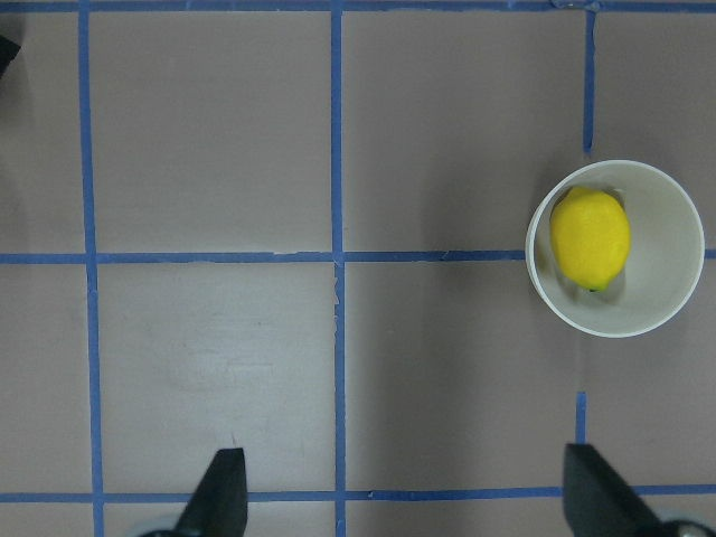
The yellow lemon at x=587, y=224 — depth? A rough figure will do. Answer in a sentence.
I'd say 0.45 m.

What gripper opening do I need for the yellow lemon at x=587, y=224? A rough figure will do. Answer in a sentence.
I'd say 0.07 m.

